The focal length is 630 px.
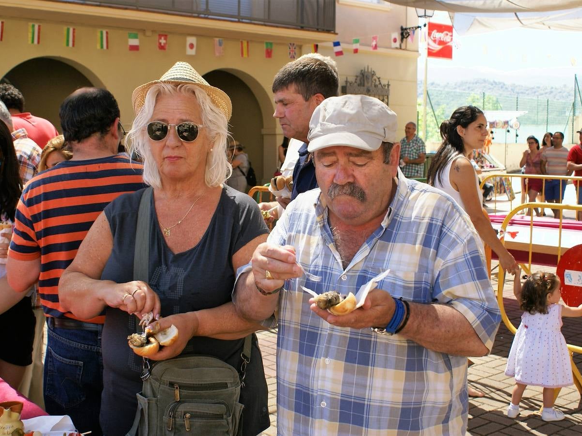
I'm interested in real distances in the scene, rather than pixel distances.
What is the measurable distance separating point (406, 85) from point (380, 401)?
16781 millimetres

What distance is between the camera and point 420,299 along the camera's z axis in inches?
74.0

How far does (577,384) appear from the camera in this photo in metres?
5.04

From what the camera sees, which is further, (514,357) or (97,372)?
(514,357)

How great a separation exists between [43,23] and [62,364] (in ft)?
34.2

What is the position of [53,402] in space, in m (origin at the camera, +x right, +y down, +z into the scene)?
(-1.07, 0.83, 2.80)

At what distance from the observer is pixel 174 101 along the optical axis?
7.99 ft

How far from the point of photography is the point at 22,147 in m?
4.77

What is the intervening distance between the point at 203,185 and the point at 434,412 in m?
1.22

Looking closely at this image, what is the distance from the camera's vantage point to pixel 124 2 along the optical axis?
11.8 meters

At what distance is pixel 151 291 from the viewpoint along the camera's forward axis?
2.13 metres

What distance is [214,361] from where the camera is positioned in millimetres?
2191

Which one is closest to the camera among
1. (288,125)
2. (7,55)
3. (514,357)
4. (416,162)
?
(288,125)

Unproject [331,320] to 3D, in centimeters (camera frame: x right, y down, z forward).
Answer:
(11, 28, 170)

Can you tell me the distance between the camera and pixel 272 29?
552 inches

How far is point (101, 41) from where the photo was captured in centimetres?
1235

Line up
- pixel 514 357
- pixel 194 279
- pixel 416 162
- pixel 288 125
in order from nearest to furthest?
pixel 194 279 < pixel 288 125 < pixel 514 357 < pixel 416 162

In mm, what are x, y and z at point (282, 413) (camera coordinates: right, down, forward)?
(-29, 656, 2103)

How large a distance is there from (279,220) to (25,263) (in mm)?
1327

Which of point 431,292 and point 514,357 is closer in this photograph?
point 431,292

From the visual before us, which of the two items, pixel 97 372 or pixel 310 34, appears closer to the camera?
pixel 97 372

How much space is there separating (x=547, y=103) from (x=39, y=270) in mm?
33725

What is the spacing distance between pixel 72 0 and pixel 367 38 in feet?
26.4
